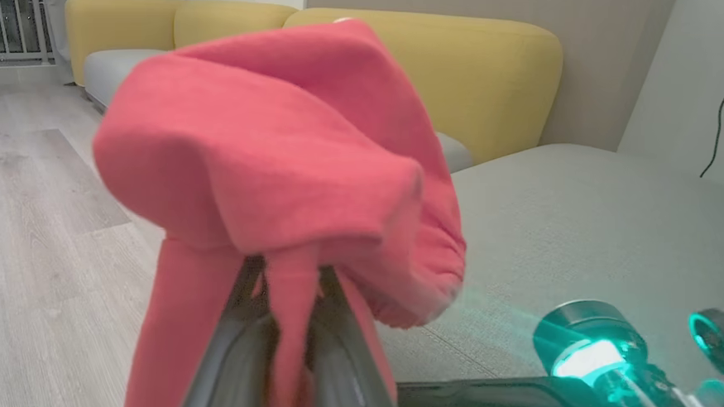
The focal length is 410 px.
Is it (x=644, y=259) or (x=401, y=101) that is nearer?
(x=401, y=101)

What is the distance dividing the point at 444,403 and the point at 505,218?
22.22 inches

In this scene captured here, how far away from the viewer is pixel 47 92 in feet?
8.143

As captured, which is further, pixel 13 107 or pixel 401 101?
pixel 13 107

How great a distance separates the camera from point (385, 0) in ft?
5.851

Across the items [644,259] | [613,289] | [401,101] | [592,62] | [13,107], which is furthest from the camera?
[13,107]

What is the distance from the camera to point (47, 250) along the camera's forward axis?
3.266 ft

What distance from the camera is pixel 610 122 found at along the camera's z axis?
1.314m

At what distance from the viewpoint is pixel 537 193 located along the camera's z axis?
0.847 meters

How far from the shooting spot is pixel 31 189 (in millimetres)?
1278

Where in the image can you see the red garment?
(283, 159)

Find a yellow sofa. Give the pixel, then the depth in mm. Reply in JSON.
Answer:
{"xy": [481, 68], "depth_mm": 1248}

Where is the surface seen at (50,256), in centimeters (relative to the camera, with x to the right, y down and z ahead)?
(-83.9, 14.7, 97.9)

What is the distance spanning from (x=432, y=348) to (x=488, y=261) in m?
0.161

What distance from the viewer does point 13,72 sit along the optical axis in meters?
2.606

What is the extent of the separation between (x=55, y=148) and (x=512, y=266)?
6.333ft

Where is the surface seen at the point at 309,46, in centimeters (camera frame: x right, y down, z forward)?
(-1.5, -4.5, 11.4)

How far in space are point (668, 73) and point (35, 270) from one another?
192.9 centimetres

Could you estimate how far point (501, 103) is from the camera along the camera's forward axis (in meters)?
1.238
